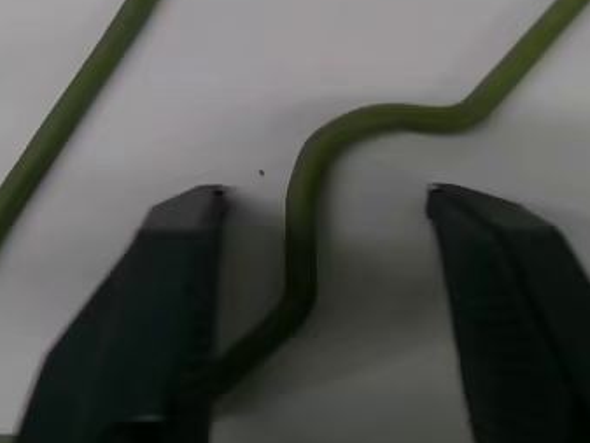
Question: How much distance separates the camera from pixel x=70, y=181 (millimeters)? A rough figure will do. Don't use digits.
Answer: One hundred one millimetres.

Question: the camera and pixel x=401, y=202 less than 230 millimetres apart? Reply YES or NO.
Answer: YES.

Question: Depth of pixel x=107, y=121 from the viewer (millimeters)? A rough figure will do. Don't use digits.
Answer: One hundred three millimetres.

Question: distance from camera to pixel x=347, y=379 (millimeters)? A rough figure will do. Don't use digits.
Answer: Ninety-six millimetres.

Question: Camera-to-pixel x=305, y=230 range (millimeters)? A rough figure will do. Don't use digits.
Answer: One hundred millimetres.

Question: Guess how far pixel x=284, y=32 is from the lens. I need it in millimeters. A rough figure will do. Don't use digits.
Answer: One hundred six millimetres.

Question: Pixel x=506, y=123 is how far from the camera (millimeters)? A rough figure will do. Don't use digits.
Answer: One hundred six millimetres.

